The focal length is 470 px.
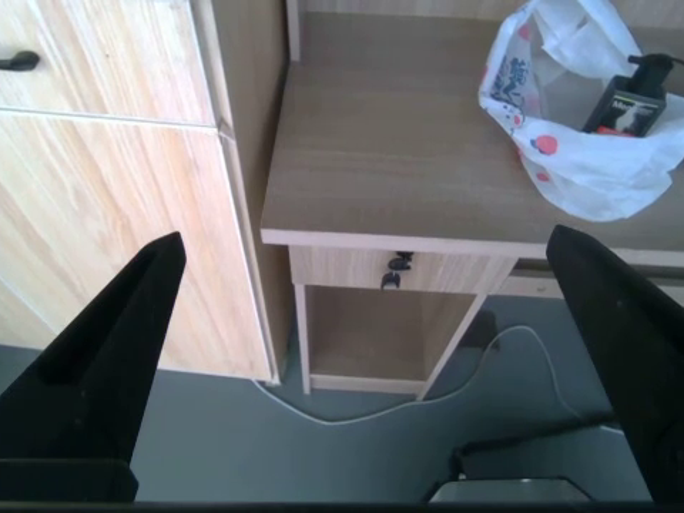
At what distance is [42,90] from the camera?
1.486 feet

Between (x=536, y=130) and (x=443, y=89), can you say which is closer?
(x=536, y=130)

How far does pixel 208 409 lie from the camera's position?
1.136m

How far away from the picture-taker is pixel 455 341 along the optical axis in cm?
86.3

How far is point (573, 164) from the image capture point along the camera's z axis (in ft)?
1.811

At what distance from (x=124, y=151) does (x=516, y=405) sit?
1.061 metres

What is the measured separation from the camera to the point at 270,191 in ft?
1.898

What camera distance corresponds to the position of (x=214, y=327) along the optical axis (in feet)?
2.880

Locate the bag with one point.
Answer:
(579, 120)

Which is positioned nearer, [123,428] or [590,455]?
[123,428]

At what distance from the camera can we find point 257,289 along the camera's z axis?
75.8cm

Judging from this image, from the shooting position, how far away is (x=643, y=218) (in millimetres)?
588

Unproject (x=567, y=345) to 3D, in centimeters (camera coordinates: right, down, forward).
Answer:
(59.8, 23.7, 127.5)

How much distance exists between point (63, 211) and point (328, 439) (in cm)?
77.8

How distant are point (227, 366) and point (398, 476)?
46.2 centimetres

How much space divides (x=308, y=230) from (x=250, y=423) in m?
0.744

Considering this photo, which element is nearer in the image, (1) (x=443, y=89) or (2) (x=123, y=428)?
(2) (x=123, y=428)

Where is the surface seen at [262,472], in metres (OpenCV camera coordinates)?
(-0.182, 0.496, 1.064)
